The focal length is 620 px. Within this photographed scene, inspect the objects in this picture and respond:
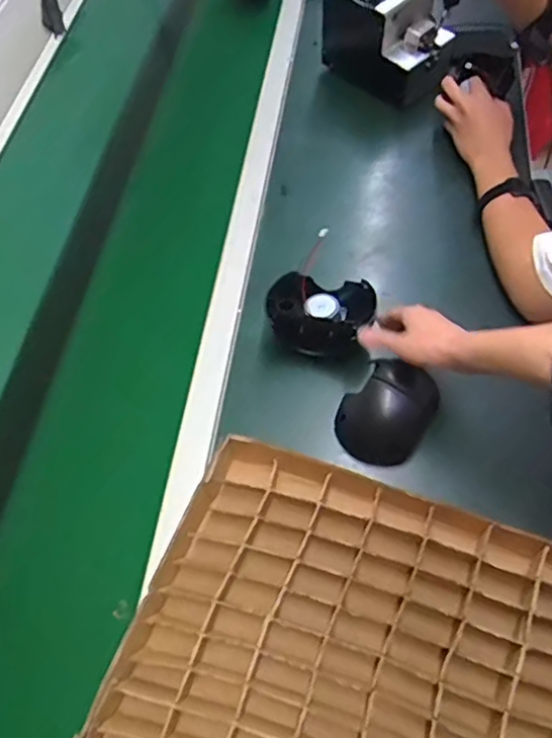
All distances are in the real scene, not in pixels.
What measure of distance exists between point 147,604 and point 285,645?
0.459ft

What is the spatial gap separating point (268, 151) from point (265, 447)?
519 mm

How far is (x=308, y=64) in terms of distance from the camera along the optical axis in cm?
108.3

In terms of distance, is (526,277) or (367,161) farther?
(367,161)

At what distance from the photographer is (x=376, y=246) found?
890 millimetres

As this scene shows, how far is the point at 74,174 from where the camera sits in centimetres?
109.7

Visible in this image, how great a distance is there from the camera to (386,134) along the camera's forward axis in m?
0.993

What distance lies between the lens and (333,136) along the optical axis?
3.334 ft

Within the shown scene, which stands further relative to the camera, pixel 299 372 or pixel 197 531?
pixel 299 372

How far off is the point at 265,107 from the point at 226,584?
0.781m

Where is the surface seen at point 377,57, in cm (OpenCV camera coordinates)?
(16.3, -49.8, 97.1)

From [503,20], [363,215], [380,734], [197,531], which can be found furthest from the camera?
[503,20]

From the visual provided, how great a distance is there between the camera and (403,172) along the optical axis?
0.938 m

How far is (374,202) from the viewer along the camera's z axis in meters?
0.934

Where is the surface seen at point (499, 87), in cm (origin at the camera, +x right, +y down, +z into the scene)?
(35.7, -44.7, 95.9)

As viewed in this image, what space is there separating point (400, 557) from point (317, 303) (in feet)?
1.041

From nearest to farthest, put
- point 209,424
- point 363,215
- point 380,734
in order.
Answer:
1. point 380,734
2. point 209,424
3. point 363,215

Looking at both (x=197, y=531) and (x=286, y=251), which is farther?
(x=286, y=251)

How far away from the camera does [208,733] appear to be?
58.9 cm

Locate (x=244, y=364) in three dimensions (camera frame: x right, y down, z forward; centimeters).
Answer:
(-3.9, -0.6, 77.8)

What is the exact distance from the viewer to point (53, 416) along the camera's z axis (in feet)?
2.816

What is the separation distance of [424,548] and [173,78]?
1033 mm

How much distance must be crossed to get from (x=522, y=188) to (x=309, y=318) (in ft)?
1.232
